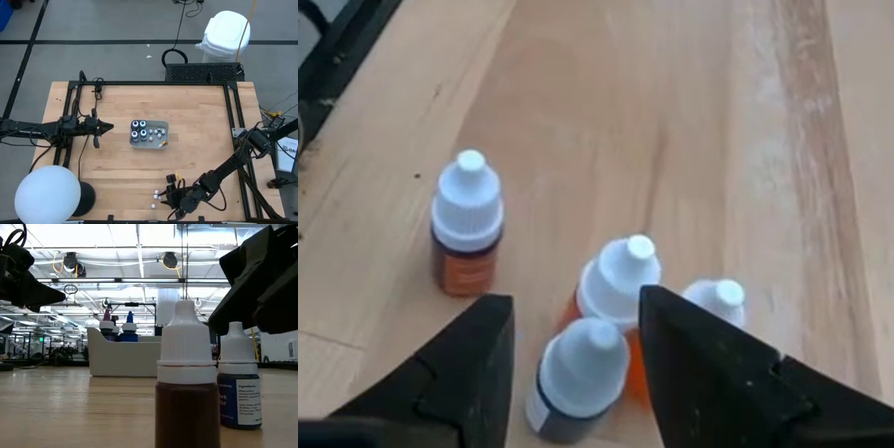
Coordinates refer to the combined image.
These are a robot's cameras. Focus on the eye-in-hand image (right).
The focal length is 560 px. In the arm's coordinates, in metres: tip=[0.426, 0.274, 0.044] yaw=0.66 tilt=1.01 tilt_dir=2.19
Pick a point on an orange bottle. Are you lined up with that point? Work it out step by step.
Orange bottle: pixel (619, 294)
Spot straight below the gripper: (575, 311)
Gap right in the image: about 0.011 m
Gap up in the image: about 0.007 m
Image right, in the arm's axes = (cos(yaw), sin(yaw)) = (cos(0.66), sin(0.66)) = (0.790, 0.613)
Image up, in the arm's axes = (-sin(yaw), cos(yaw)) = (-0.613, 0.790)
Move = gap right * image right + gap up * image up = 0.011 * (0.790, 0.613) + 0.007 * (-0.613, 0.790) = (0.004, 0.012) m
New position = tip + move = (0.426, 0.274) + (0.004, 0.012) = (0.430, 0.286) m
Distance to move = sqrt(0.004^2 + 0.012^2) = 0.013 m
Lined up (within 0.02 m)? 0.013 < 0.02, so yes
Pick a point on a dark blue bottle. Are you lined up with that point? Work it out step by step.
Dark blue bottle: pixel (576, 384)
Spot straight below the gripper: (575, 311)
Gap right in the image: about 0.001 m
Gap up in the image: about -0.011 m
Image right, in the arm's axes = (cos(yaw), sin(yaw)) = (cos(0.66), sin(0.66)) = (0.790, 0.613)
Image up, in the arm's axes = (-sin(yaw), cos(yaw)) = (-0.613, 0.790)
Move = gap right * image right + gap up * image up = 0.001 * (0.790, 0.613) + (-0.011) * (-0.613, 0.790) = (0.008, -0.008) m
New position = tip + move = (0.426, 0.274) + (0.008, -0.008) = (0.434, 0.266) m
Distance to move = sqrt(0.008^2 + (-0.008)^2) = 0.011 m
Lined up (within 0.02 m)? 0.011 < 0.02, so yes
